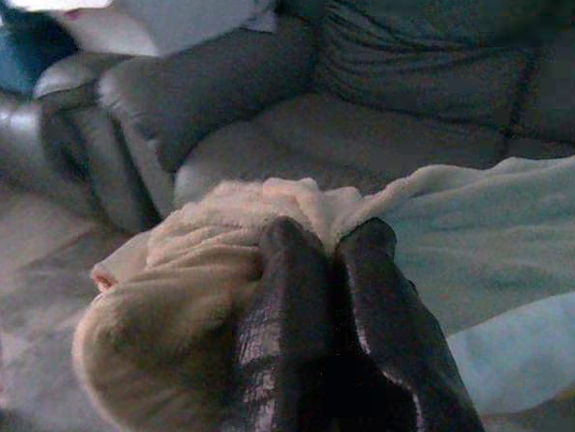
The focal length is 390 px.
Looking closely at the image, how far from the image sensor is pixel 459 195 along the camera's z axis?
0.117 meters

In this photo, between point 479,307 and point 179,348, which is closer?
point 179,348

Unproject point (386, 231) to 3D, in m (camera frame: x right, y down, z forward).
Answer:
(0.023, 0.004, 0.091)

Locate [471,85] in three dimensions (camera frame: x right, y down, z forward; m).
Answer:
(0.423, -0.300, 0.892)

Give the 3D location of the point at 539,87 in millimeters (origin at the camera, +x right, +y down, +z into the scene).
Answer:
(560, -285, 857)

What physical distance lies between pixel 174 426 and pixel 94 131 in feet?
3.339

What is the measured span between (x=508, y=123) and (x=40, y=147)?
115.7 cm

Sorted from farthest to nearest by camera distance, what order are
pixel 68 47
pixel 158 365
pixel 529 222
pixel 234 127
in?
pixel 68 47
pixel 234 127
pixel 529 222
pixel 158 365

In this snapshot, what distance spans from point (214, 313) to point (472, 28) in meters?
0.990

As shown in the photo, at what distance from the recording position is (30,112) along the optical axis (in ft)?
3.374

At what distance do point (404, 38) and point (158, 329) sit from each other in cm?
97.7

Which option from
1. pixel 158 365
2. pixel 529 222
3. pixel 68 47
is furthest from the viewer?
pixel 68 47

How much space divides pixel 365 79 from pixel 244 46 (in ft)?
0.993

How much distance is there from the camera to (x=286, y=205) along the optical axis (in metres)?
0.113

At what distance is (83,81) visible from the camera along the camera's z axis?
0.869m

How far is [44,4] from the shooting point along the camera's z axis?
0.825 metres

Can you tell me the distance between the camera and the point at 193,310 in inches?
3.10

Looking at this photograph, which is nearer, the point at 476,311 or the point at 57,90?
the point at 476,311

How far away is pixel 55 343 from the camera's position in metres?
1.036

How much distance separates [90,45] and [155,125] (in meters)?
0.365

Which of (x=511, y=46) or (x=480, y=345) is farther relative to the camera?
(x=511, y=46)

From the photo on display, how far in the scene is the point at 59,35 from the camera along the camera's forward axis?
101.1 cm

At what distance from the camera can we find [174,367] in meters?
0.074
